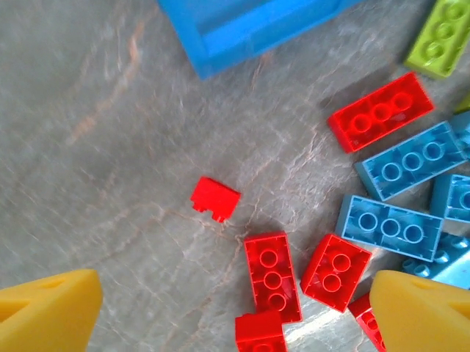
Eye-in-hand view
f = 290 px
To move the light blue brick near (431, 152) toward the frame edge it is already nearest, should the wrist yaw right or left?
left
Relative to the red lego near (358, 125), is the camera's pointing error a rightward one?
no
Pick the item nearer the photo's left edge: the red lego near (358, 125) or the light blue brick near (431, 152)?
the red lego
